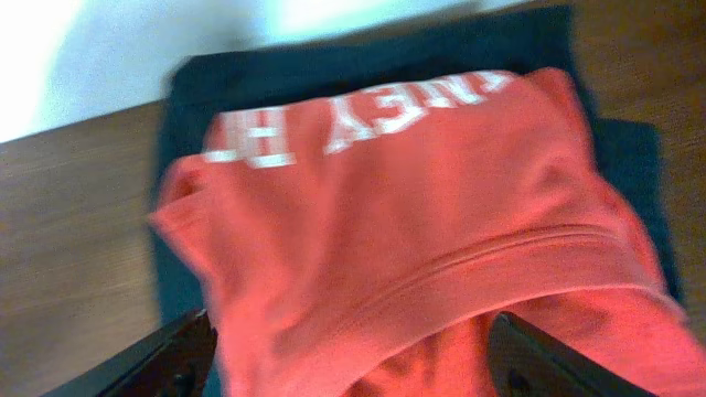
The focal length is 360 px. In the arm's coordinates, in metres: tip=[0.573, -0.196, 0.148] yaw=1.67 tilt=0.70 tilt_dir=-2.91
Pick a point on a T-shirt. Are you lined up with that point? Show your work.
T-shirt: pixel (386, 211)
Going straight down, the gripper lands at: (365, 316)
Error right in the picture ≈ 0.009 m
Error up in the picture ≈ 0.044 m
Picture right, in the arm's axes = (cos(yaw), sin(yaw)) = (cos(1.67), sin(1.67)) = (-0.099, 0.995)
Picture up, in the arm's axes = (-sin(yaw), cos(yaw)) = (-0.995, -0.099)
Move = error right × picture right + error up × picture up = 0.009 × (-0.099, 0.995) + 0.044 × (-0.995, -0.099) = (-0.045, 0.005) m
Target = tip + move = (0.573, -0.196) + (-0.045, 0.005) = (0.528, -0.191) m
Length of the move = √((-0.045)² + 0.005²) = 0.045 m
Lined up (within 0.02 m)? 0.045 ≥ 0.02, so no
